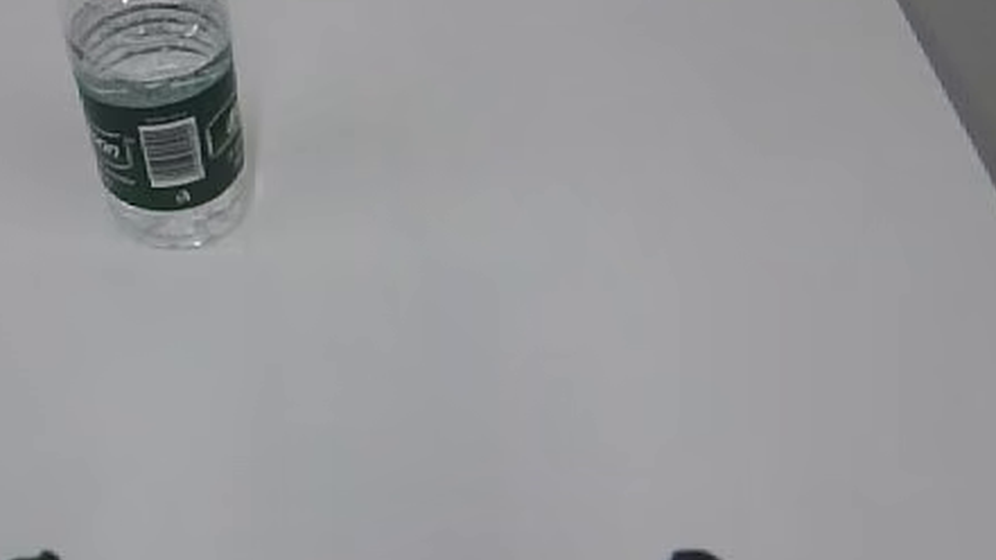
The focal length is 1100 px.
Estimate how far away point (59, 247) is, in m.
0.451
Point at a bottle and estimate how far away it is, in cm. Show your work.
Pixel: (156, 73)
Endpoints: (68, 61), (231, 38)
Apparent span = sqrt((231 - 68)**2 + (61 - 38)**2) = 165 px
Actual span ~ 5.7 cm
Distance from the camera = focal length * actual span / apparent span = 1100 * 5.7 / 165 = 38.0 cm
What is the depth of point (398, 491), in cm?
38.3
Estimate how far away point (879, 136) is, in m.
0.498
